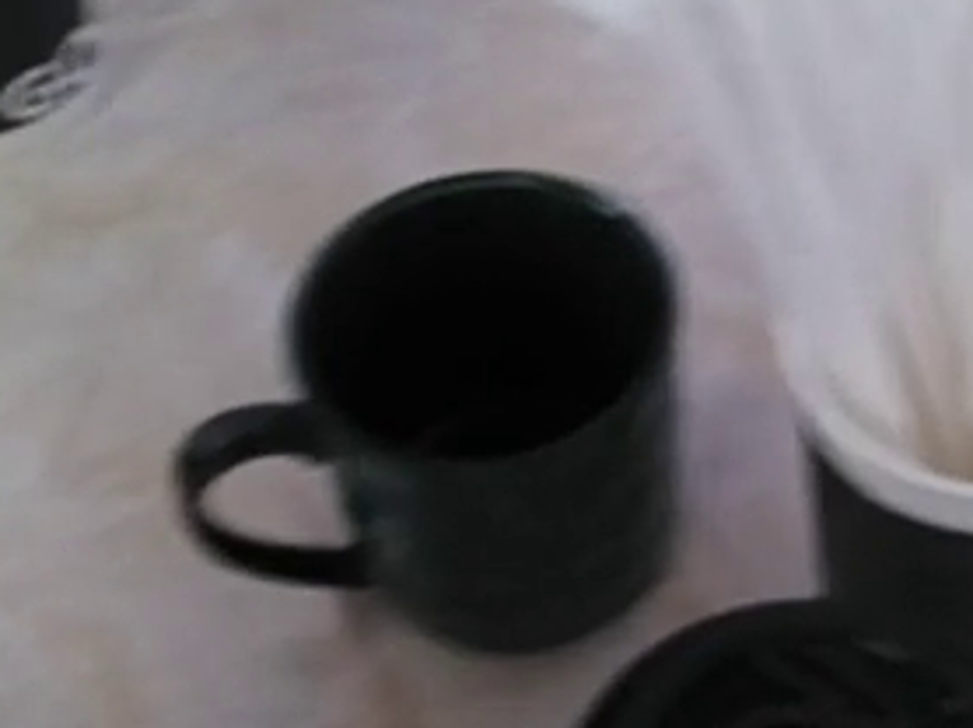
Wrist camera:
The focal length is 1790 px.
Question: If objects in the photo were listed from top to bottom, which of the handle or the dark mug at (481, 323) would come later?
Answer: The handle.

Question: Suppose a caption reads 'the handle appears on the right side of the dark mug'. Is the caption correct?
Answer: No.

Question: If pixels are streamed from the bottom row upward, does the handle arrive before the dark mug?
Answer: Yes.

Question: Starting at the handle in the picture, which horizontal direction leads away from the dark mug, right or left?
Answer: Left.

